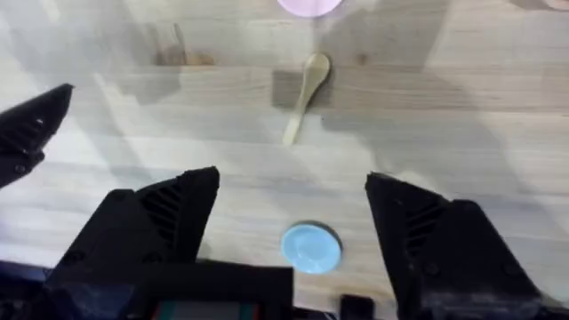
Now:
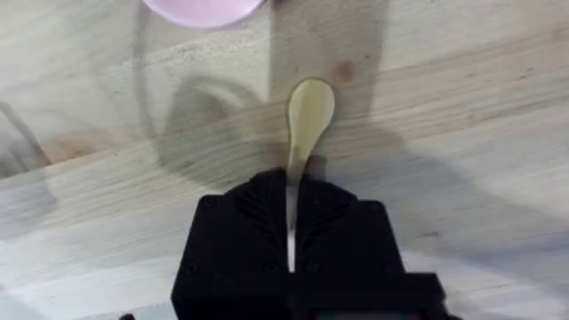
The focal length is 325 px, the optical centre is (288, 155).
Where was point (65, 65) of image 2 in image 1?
[218, 13]
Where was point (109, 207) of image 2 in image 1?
[208, 100]
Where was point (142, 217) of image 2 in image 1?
[224, 112]
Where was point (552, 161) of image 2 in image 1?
[465, 144]
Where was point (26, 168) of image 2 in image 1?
[172, 63]
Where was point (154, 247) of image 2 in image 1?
[223, 133]
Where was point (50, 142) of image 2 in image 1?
[191, 52]
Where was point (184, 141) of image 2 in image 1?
[264, 73]
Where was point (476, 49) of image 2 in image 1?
[434, 66]
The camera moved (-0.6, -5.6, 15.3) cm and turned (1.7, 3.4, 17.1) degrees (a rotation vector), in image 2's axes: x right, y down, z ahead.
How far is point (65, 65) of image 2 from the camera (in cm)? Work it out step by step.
In image 1: (218, 13)
Lens distortion: small
With the camera's turn undone = (218, 13) rotated by (-1.7, -3.4, -17.1) degrees = (161, 51)
Disparity in x = 161 - 65 = 96 px
Pixels from centre = 161 - 288 = -127 px
Depth = (focal length * move right - pixels from centre * move ahead) / disparity = (325 * (-0.6) - (-127) * 15.3) / 96 = (-195 - (-1943.1)) / 96 = 1748.1 / 96 = 18.2 cm
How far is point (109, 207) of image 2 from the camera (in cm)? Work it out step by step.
In image 1: (208, 100)
Lens distortion: small
With the camera's turn undone = (208, 100) rotated by (-1.7, -3.4, -17.1) degrees = (176, 138)
Disparity in y = 138 - 207 = -69 px
Pixels from centre = 138 - 155 = -17 px
Depth = (focal length * move down - pixels from centre * move ahead) / disparity = (325 * (-5.6) - (-17) * 15.3) / (-69) = (-1820 - (-260.1)) / (-69) = -1559.9 / (-69) = 22.6 cm
